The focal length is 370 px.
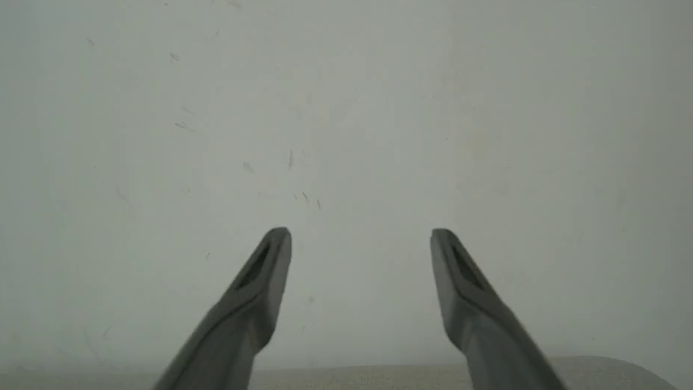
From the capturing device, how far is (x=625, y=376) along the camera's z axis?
416 millimetres

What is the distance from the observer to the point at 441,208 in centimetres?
52.3

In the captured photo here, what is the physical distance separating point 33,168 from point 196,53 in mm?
314

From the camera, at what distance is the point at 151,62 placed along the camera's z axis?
0.52 meters

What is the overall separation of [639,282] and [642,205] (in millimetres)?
118

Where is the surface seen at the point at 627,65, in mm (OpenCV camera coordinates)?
(370, -172, 461)

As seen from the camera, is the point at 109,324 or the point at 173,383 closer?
the point at 173,383

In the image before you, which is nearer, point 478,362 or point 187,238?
point 478,362

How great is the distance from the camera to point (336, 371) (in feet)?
1.52

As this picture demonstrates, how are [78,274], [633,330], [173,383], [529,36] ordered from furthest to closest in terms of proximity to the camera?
[78,274] > [633,330] > [529,36] > [173,383]

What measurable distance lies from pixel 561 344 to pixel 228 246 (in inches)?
20.91

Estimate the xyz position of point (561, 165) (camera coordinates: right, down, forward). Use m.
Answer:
(0.298, -0.040, 0.496)

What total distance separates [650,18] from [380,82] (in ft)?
1.19

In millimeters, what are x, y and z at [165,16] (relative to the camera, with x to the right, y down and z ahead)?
(-247, -243, 503)

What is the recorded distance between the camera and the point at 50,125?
545 mm

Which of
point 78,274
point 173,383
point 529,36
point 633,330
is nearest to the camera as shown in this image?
point 173,383

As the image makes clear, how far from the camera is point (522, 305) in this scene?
542 mm

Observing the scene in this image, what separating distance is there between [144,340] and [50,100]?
396 millimetres

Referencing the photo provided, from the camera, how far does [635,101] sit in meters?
0.47

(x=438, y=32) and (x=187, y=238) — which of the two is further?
(x=187, y=238)

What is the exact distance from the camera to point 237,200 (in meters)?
0.55

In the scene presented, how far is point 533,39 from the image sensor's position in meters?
0.47

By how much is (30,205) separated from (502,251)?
2.364 feet
